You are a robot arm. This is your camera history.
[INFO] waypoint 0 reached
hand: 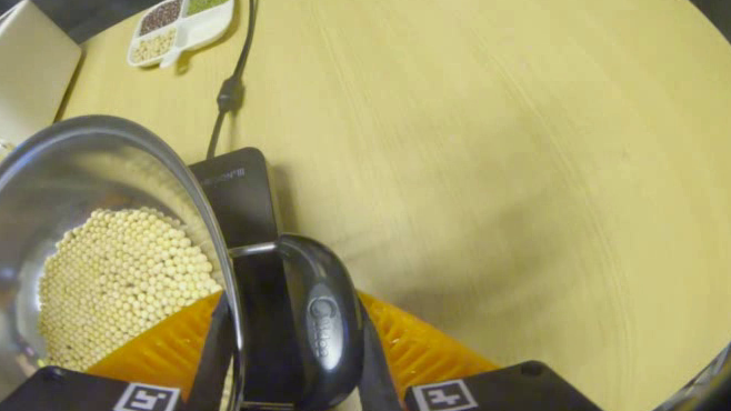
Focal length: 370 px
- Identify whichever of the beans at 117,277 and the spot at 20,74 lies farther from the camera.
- the spot at 20,74
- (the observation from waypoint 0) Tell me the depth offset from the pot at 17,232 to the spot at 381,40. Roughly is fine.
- ~0.14 meters
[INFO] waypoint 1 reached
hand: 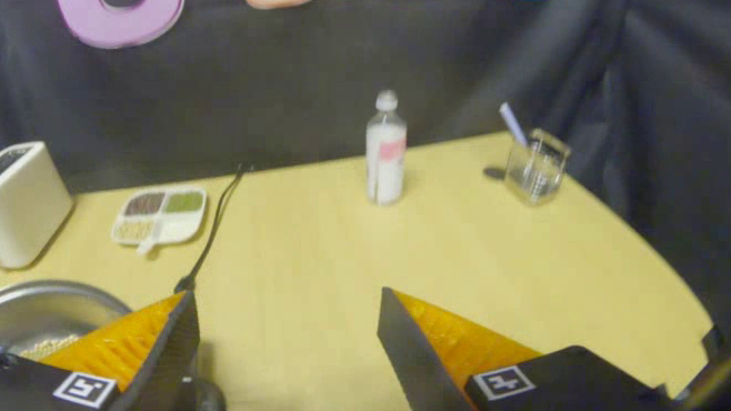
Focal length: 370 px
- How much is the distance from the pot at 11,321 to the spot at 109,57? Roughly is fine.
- ~0.51 meters
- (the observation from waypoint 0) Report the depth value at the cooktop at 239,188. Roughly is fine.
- ~0.22 meters
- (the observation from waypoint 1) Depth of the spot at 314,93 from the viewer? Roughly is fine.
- ~0.61 meters
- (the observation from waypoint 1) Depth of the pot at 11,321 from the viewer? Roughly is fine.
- ~0.23 meters
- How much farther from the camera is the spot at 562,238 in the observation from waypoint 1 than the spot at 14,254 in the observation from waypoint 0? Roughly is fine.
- 0.30 meters
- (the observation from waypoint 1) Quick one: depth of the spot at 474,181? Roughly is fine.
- ~0.64 meters
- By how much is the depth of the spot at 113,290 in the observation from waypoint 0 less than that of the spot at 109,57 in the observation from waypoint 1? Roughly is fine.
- 0.25 meters
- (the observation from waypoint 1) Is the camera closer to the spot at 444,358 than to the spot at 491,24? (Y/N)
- Y
